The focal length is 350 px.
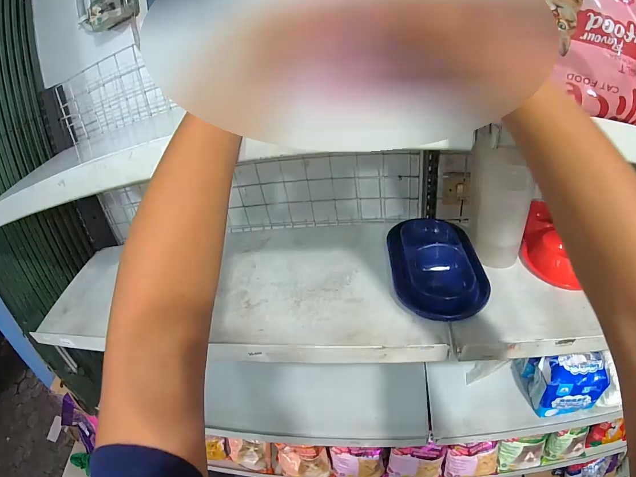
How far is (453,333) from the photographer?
17.66 inches

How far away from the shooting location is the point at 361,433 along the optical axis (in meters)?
0.62

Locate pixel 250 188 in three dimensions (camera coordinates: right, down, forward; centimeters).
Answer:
(-15.5, -11.7, 79.7)

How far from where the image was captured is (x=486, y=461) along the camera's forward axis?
26.68 inches

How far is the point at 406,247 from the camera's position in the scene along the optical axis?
57.4 centimetres

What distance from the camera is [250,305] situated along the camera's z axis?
21.94 inches

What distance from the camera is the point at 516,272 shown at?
0.51 meters

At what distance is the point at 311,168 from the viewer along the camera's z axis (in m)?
0.74

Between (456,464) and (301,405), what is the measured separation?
43.6 cm

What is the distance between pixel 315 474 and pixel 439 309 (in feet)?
2.01

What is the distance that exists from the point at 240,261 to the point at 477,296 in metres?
0.43

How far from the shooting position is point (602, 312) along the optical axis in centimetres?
17.0

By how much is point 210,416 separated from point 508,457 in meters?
0.77

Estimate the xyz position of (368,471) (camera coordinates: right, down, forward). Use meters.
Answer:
(0.114, 0.586, 0.741)

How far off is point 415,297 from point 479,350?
12.5 cm

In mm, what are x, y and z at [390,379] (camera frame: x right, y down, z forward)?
(154, 305, 708)

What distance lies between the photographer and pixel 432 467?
713 mm

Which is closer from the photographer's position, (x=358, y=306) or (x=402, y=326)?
(x=402, y=326)

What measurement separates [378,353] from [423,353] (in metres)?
0.06
